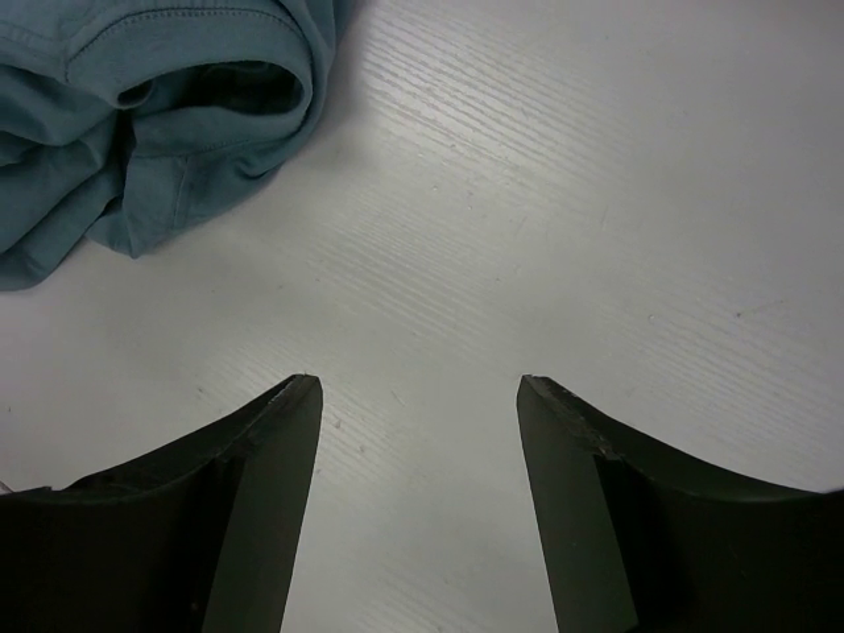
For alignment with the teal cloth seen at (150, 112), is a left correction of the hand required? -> Yep.
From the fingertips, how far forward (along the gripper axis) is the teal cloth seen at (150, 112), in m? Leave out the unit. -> 0.157
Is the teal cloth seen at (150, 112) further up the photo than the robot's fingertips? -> Yep.
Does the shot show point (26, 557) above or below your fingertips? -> Below.
